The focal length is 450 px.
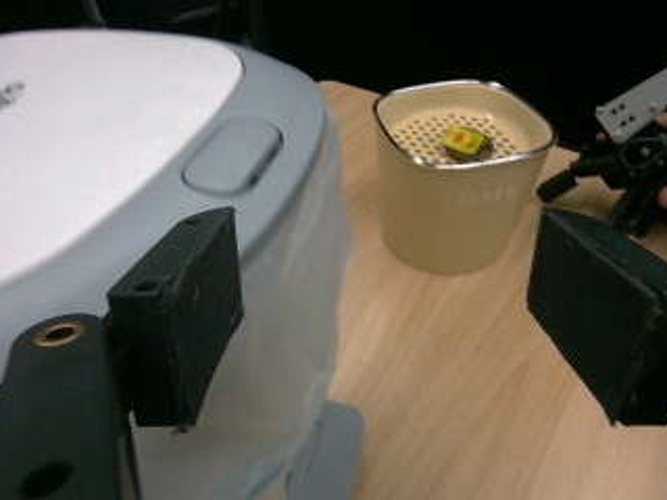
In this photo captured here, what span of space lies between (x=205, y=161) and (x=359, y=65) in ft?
5.065

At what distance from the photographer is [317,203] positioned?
0.520 ft

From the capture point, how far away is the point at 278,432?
178 mm

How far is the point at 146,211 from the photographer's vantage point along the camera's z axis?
0.414 ft

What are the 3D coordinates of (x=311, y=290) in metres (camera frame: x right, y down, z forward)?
(-0.008, 0.015, 0.166)

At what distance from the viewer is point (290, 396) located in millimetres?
174

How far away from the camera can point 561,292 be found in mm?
93

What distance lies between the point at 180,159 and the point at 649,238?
1.595 feet

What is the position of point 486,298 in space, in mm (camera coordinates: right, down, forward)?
(141, 45, 410)

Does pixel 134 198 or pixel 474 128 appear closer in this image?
pixel 134 198

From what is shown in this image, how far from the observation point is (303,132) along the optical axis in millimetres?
159

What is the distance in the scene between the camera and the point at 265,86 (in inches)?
7.03

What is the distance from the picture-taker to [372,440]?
1.064 ft

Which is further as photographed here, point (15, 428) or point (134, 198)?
point (134, 198)

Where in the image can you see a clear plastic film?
(278, 344)

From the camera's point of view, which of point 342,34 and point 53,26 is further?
point 53,26

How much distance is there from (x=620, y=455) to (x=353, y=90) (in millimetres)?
608

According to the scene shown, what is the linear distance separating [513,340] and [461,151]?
16.8 centimetres
